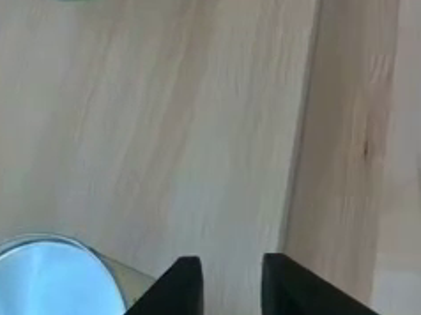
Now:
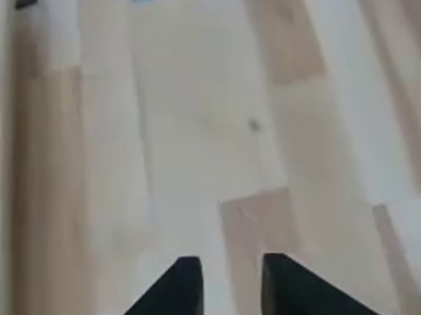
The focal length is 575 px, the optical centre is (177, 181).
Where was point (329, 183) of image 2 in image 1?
out of view
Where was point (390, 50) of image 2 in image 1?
out of view
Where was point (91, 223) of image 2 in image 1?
[387, 148]
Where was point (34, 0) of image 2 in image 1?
out of view
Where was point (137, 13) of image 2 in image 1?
out of view
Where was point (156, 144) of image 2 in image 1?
out of view
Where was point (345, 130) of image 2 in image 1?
out of view
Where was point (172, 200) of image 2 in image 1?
out of view
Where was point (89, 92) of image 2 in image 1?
out of view
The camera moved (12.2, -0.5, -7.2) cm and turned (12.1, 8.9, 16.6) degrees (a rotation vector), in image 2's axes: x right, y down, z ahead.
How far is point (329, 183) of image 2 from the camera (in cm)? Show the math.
Same point in image 1: out of view, so can't triangulate
Depth by eye ~ 35.2 cm
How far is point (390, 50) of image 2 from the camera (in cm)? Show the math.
Same point in image 1: out of view, so can't triangulate
Depth by eye ~ 38.0 cm
